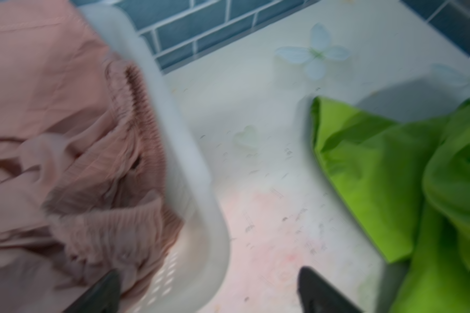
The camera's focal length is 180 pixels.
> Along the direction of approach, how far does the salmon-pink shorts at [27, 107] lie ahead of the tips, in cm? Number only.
14
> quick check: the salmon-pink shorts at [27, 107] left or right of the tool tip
left
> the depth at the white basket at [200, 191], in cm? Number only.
13
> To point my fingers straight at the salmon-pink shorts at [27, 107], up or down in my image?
up
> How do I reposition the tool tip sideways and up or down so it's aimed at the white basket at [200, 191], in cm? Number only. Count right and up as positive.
[0, 2]
